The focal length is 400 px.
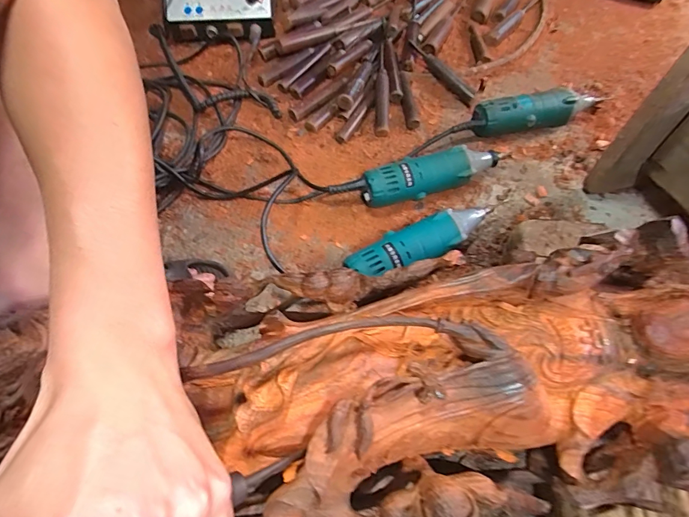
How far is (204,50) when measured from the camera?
70.1cm

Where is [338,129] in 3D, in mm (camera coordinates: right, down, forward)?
(-9, -195, 604)

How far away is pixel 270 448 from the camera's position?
260 millimetres

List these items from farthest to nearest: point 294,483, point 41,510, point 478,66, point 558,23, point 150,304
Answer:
1. point 558,23
2. point 478,66
3. point 294,483
4. point 150,304
5. point 41,510

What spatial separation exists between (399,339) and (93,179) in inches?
8.29

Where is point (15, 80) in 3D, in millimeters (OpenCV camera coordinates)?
(-170, -92, 206)

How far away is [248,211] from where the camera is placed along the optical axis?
0.54 meters

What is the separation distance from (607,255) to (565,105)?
40.7 cm

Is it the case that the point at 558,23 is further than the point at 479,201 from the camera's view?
Yes

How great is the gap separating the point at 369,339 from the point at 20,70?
0.25 meters

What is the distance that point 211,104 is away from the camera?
619 mm

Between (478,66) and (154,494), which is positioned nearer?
(154,494)

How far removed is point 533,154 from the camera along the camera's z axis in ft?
1.98

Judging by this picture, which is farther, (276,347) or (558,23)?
(558,23)

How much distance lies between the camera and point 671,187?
49.1cm

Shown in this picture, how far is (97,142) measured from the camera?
208 mm

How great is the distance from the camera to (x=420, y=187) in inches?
20.46

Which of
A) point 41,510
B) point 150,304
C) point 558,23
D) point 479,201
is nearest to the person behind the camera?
point 41,510

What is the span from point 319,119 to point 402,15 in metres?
0.30

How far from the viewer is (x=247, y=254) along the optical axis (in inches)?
20.27

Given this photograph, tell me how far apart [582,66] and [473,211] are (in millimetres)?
447

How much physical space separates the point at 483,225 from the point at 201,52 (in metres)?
0.56

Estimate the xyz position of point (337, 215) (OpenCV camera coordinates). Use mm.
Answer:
(-10, -58, 539)
